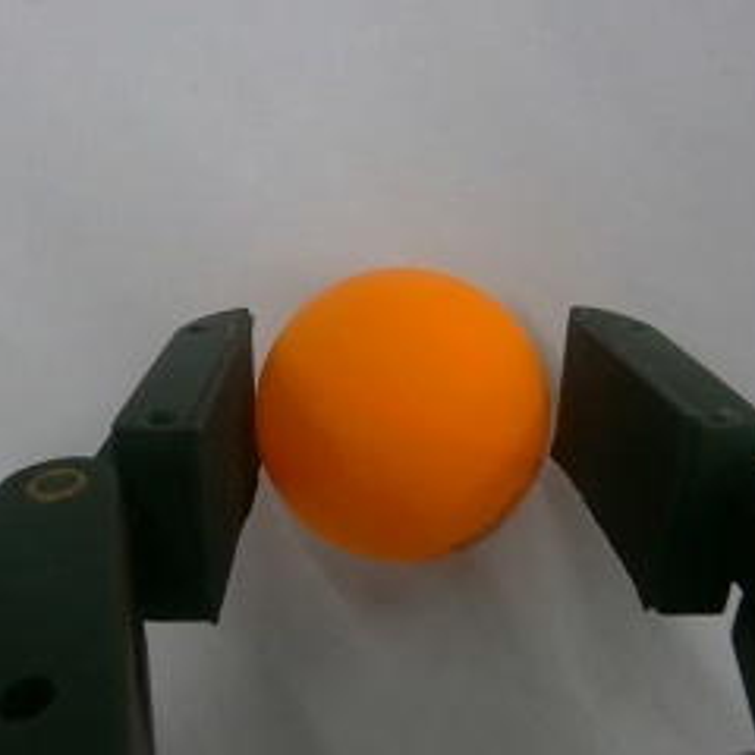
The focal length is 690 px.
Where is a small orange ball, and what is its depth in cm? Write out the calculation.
Position in the image: (404, 413)
Endpoints: (402, 268), (402, 561)
Span in pixels = 561 - 268 = 293 px
Real span ≈ 3.9 cm
Depth = focal length * real span / span in pixels = 690 * 3.9 / 293 = 9.2 cm
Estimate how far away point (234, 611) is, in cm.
11.5
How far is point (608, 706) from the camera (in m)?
0.112
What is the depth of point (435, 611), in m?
0.114
